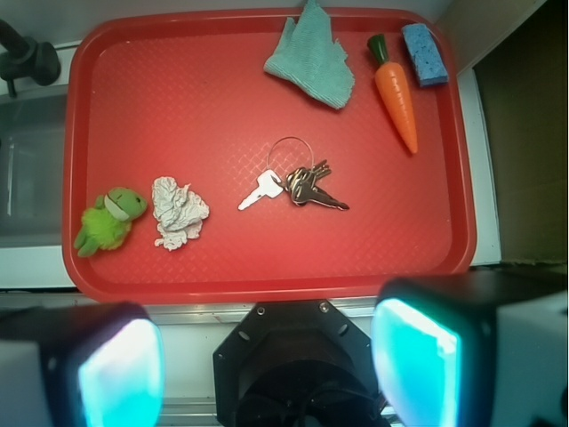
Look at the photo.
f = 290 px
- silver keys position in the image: [298, 186]
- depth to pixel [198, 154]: 30 cm
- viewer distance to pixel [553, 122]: 22 cm
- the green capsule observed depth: Not in this picture
